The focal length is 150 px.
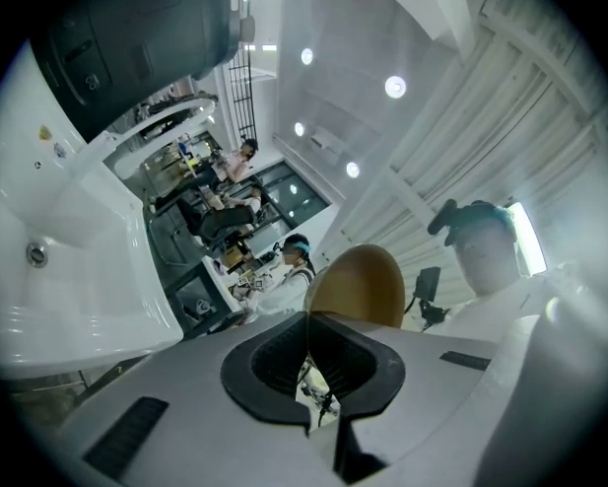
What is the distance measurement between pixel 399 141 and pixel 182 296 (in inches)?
91.76

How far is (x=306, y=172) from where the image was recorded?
6.02m

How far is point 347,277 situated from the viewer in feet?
0.44

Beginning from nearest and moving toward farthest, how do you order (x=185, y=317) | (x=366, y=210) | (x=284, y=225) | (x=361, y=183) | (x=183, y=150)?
(x=185, y=317), (x=183, y=150), (x=361, y=183), (x=366, y=210), (x=284, y=225)

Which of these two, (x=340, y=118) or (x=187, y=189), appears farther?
(x=340, y=118)

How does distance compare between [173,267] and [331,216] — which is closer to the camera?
[173,267]

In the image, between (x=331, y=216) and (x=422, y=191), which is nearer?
(x=422, y=191)

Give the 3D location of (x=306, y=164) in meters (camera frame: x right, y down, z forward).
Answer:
(0.117, -3.235, 5.669)

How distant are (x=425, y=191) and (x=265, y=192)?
5577 millimetres

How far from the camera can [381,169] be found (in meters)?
1.56

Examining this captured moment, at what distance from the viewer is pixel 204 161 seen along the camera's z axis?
154.0cm

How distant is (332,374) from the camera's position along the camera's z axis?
3.08 inches

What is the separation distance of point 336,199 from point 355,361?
600.1 centimetres

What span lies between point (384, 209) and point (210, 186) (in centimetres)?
248.1

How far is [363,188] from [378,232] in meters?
0.89

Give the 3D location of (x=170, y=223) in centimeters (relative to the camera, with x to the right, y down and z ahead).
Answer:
(-181.1, -26.8, 164.7)

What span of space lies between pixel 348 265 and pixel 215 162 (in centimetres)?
215.5

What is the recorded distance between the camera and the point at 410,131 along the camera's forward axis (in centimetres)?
102.4

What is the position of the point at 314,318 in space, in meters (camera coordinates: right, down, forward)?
(0.007, 0.050, 0.094)

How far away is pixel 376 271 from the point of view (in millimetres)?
135

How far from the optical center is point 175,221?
177.0 cm

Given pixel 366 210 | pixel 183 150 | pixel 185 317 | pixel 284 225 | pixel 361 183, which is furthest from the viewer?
pixel 284 225

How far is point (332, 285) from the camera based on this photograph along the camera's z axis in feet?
0.43
